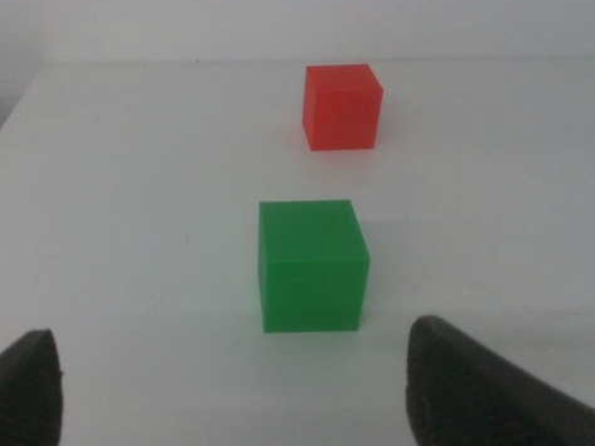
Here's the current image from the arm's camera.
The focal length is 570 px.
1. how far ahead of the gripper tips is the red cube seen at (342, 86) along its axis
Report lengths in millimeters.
331 millimeters.
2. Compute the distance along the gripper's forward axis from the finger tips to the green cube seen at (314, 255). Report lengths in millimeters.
Around 141 millimeters forward.
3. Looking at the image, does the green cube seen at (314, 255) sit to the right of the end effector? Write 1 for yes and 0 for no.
1
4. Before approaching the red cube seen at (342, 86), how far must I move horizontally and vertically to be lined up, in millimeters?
The move is 87 millimeters right and 6 millimeters up.
